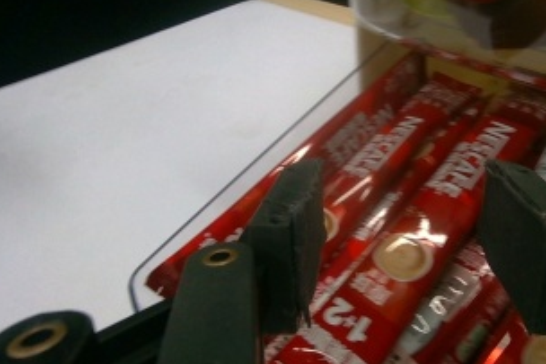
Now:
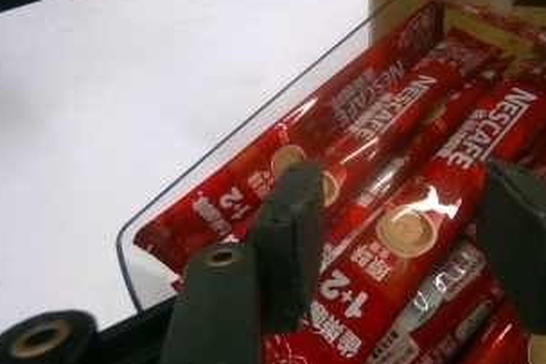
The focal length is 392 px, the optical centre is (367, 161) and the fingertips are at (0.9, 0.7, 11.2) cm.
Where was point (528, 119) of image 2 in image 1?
[509, 148]
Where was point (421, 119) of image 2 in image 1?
[411, 156]
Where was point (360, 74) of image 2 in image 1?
[351, 118]
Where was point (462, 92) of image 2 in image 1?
[448, 129]
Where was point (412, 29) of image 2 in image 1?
[397, 76]
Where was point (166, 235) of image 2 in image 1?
[175, 277]
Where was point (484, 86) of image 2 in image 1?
[467, 123]
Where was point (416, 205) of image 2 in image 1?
[410, 234]
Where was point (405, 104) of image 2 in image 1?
[395, 143]
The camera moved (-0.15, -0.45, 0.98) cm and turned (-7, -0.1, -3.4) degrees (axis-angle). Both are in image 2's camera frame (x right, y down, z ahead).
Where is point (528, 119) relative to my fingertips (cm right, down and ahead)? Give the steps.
Match in image 1: (509, 148)
Lens distortion: small
Corrected for the turn = (509, 148) rotated by (7, 0.1, 3.4) degrees = (513, 108)
Shift in x = 513 − 528 = -15 px
Pixels from centre = 513 − 367 = 146 px
Depth = (focal length × move right − pixels from centre × move ahead) / shift = (392 × (-0.15) − 146 × 0.98) / (-15) = (-58.8 − 143.08) / (-15) = -201.88 / (-15) = 13.5 cm
Right of the camera = (x − centre x) × depth / focal length = (528 − 367) × 13.5 / 392 = 5.5 cm
Down from the camera = (y − centre y) × depth / focal length = (119 − 161) × 13.5 / 392 = -1.4 cm
Offset = (right, down, depth) − fingertips = (5.5, -1.4, 13.5) − (0.9, 0.7, 11.2) = (4.6, -2.1, 2.3) cm
Would the fingertips close on that exact spot? no
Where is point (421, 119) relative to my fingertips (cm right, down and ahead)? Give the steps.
Match in image 1: (411, 156)
Lens distortion: small, but there's too little parallax to triangulate reliably
Estimated depth ≈ 14.7 cm
Right of the camera = (x − centre x) × depth / focal length = (421 − 367) × 14.7 / 392 = 2.0 cm
Down from the camera = (y − centre y) × depth / focal length = (119 − 161) × 14.7 / 392 = -1.6 cm
Offset = (right, down, depth) − fingertips = (2.0, -1.6, 14.7) − (0.9, 0.7, 11.2) = (1.1, -2.3, 3.5) cm
Would the fingertips close on that exact spot? no
